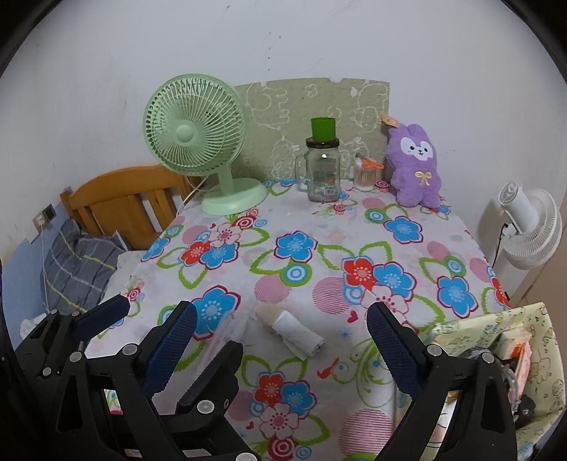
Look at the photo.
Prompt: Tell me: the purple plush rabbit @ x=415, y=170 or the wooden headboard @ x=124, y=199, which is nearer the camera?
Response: The purple plush rabbit

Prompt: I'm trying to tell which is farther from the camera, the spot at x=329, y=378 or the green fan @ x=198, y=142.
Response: The green fan @ x=198, y=142

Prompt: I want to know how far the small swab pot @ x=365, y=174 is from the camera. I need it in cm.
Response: 48.0 cm

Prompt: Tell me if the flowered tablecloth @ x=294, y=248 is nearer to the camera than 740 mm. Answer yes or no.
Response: Yes

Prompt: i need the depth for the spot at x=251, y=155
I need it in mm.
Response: 575 mm

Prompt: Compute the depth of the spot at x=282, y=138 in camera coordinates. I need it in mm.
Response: 535 mm

